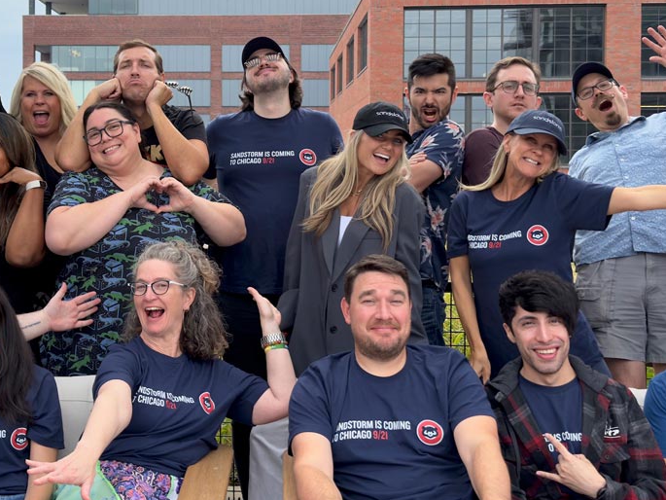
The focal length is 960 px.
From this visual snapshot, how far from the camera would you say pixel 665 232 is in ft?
13.0

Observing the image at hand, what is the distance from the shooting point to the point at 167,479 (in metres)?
3.02

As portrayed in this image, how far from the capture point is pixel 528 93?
419 centimetres

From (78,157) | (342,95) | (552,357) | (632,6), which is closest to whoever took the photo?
(552,357)

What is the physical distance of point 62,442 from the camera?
3.14m

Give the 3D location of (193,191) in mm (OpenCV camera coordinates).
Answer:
(-534, -226, 3630)

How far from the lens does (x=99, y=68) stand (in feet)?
199

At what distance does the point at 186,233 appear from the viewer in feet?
11.5

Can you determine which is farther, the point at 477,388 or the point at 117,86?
the point at 117,86

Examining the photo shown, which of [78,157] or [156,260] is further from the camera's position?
[78,157]

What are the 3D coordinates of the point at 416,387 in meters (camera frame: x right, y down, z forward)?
(0.24, 0.41, 3.03)

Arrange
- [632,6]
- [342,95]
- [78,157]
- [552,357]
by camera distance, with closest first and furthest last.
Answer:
[552,357], [78,157], [632,6], [342,95]

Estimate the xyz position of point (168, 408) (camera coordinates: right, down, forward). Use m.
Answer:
(-0.53, 0.50, 3.06)

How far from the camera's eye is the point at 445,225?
3887 millimetres

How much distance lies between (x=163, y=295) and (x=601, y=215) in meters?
1.59

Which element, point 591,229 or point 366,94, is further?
point 366,94

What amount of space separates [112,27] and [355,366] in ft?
200

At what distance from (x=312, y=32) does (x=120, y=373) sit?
61.6 m

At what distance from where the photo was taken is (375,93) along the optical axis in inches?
1442

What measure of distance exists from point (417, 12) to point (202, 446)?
34750 mm

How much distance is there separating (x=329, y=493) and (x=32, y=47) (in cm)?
6247

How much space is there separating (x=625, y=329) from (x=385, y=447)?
1410 mm

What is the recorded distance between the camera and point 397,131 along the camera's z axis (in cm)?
346
